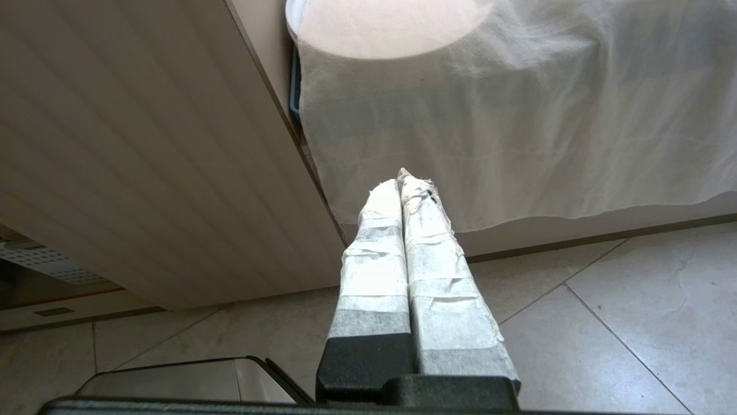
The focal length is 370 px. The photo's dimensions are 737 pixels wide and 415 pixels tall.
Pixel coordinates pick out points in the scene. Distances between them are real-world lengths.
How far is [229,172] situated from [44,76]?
0.604ft

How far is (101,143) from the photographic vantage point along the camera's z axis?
0.38 metres

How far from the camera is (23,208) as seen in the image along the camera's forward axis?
460 millimetres

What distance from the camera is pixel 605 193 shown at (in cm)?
54.6

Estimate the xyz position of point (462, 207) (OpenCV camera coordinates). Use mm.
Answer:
(126, 1, 521)

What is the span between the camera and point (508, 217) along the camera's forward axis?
558 millimetres

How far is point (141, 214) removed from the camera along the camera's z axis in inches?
19.34

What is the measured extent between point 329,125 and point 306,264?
308mm

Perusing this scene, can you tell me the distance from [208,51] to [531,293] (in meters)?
0.66

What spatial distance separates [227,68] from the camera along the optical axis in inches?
13.23

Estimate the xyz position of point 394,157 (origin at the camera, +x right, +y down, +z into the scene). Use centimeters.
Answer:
(2.8, -6.0, 46.2)

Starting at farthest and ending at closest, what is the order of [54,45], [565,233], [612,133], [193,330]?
[193,330] → [565,233] → [612,133] → [54,45]

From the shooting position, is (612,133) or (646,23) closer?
(646,23)

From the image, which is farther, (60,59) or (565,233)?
(565,233)

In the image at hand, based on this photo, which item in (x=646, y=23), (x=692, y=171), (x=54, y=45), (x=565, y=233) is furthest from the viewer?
(x=565, y=233)

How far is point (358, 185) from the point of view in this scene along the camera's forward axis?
0.49 metres

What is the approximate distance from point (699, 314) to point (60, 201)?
3.252ft

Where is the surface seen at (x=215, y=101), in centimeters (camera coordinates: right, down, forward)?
(-15.4, -10.3, 36.3)

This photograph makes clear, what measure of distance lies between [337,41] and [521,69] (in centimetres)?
19.6

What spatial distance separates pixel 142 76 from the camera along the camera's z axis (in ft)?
1.08

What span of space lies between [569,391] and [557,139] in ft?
1.40

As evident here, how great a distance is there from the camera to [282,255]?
0.62 m

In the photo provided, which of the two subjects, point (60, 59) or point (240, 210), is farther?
point (240, 210)
